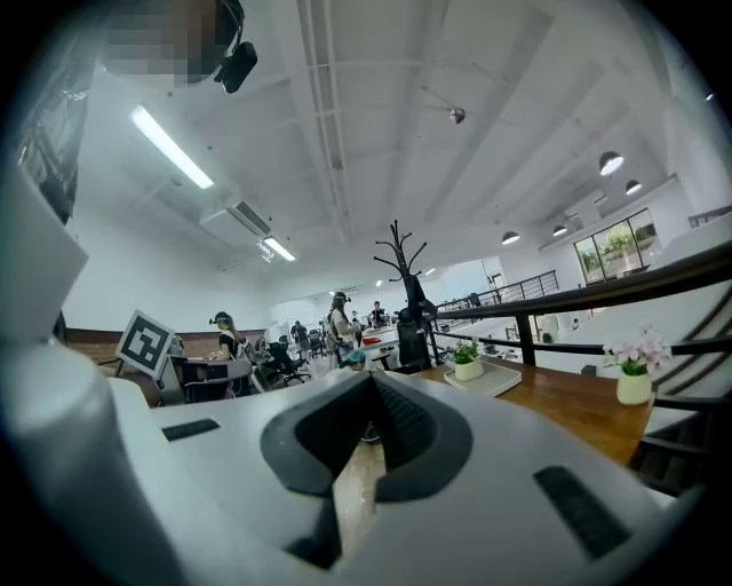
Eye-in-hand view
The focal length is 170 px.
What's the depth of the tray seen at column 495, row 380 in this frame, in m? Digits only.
0.561
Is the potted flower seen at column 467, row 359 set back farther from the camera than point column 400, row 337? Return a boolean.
false
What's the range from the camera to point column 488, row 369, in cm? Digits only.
67.4
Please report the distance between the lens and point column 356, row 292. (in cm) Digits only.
509.3
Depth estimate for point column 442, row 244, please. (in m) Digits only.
4.634
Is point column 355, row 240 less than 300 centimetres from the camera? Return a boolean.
false
